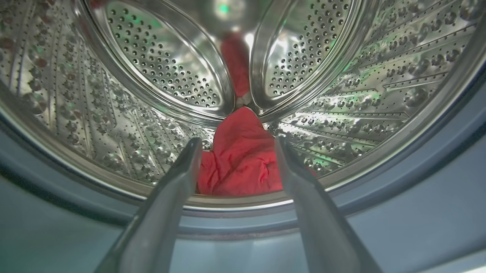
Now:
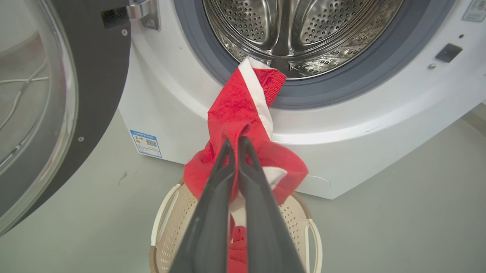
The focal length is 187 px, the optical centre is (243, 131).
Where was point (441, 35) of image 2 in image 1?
out of view
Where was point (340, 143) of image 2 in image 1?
out of view
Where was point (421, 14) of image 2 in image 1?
out of view
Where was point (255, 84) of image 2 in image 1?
out of view
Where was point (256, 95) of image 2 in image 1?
out of view
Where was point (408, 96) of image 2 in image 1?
out of view
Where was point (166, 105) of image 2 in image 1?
out of view
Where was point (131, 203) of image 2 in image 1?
out of view
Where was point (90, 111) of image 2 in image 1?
out of view
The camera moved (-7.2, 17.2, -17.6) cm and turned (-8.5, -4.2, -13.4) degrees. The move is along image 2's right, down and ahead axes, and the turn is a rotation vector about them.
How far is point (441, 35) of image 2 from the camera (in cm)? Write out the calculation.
In image 1: out of view, so can't triangulate
Estimated depth ≈ 22.2 cm
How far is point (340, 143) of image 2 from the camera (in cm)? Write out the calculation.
In image 1: out of view, so can't triangulate
Estimated depth ≈ 36.9 cm
